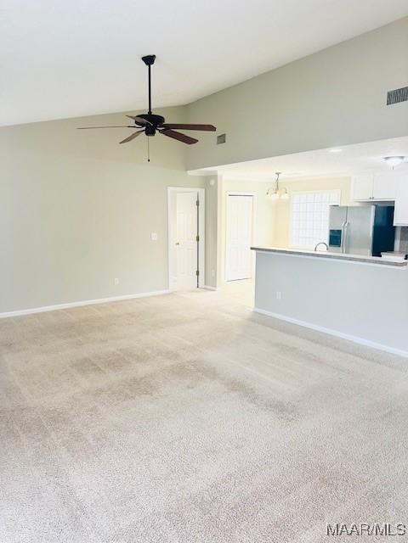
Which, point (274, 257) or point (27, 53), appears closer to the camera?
point (27, 53)

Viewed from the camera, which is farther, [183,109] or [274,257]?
[183,109]

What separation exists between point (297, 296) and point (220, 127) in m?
3.11

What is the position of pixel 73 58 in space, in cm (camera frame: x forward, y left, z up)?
(325, 115, 188)

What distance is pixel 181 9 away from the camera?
2.80 metres

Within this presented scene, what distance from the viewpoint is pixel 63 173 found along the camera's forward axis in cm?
598

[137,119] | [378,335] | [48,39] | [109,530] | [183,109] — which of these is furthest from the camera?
[183,109]

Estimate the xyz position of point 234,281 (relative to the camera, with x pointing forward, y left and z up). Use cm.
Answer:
(874, -71, -23)

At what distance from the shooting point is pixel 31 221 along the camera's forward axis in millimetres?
5773

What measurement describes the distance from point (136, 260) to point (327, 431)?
497cm

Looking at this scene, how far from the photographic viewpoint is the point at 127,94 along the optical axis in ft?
16.4

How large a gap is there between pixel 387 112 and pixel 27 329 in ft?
17.1

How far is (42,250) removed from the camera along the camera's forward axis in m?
5.91

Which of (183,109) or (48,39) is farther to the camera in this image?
(183,109)

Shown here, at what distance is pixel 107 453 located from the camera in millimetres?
2500

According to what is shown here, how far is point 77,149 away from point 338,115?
4048 millimetres

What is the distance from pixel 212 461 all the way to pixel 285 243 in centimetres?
730

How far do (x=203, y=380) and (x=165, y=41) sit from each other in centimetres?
321

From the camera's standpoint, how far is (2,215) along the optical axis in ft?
18.1

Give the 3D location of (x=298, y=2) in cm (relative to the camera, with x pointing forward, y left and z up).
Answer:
(305, -78, 223)

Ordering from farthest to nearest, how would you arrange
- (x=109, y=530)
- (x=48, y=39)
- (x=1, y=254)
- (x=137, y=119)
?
(x=1, y=254)
(x=137, y=119)
(x=48, y=39)
(x=109, y=530)

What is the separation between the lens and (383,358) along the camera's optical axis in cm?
416

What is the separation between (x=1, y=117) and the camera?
15.7 feet
